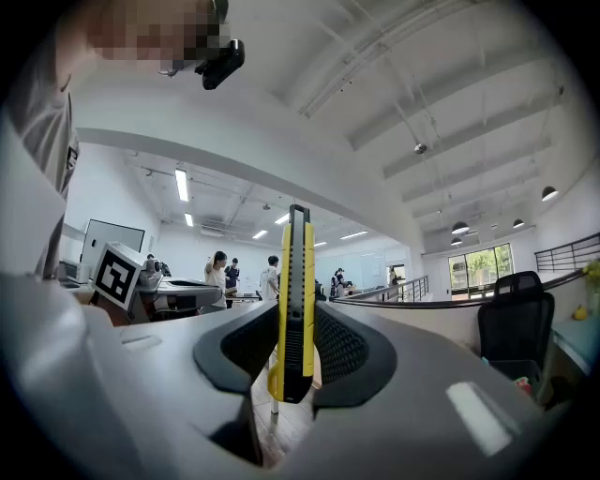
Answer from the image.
[INFO] more distant of point x=318, y=211 / point x=241, y=266: point x=241, y=266
[INFO] more distant of point x=242, y=129 / point x=221, y=220: point x=221, y=220
[INFO] more distant of point x=188, y=230 / point x=258, y=163: point x=188, y=230
